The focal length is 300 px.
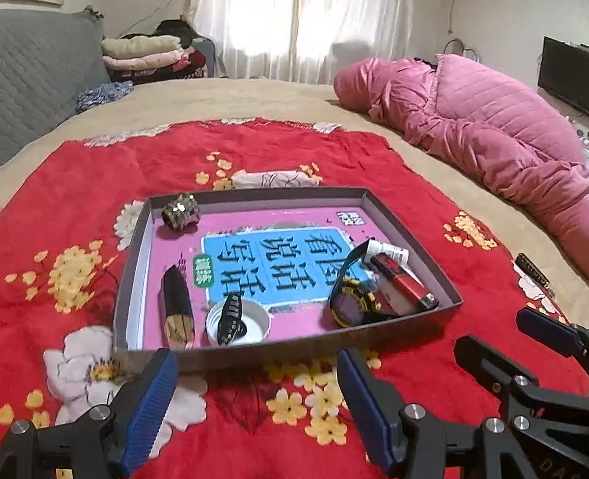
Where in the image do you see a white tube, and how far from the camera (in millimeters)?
(377,248), 309 millimeters

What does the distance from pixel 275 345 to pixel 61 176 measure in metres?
0.510

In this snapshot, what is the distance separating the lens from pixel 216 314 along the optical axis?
224mm

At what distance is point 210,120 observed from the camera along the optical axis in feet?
2.254

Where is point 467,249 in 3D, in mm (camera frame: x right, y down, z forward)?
(257, 7, 385)

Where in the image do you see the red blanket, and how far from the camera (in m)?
(311, 468), 0.149 m

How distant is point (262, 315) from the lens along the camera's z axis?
9.07 inches

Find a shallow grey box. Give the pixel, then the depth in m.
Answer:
[287, 348], 0.200 m

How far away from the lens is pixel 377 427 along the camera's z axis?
0.070m

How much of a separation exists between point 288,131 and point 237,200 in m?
0.366

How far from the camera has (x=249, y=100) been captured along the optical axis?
1031 mm

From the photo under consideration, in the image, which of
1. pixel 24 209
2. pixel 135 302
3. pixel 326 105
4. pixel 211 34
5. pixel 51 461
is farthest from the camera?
pixel 211 34

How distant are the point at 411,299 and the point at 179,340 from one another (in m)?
0.196

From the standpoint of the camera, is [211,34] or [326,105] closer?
[326,105]

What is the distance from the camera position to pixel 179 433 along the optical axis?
156 millimetres

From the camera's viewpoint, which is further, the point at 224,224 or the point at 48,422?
the point at 224,224

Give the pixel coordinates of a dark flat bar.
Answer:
(534, 269)

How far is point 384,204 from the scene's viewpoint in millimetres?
380

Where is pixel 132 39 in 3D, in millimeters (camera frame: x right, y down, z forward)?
(-939, -1301, 1325)

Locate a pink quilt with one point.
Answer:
(503,131)

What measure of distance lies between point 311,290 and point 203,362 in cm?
12.6

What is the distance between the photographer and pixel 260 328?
22.7 cm

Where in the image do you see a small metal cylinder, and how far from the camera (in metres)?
(179, 210), 0.306 metres
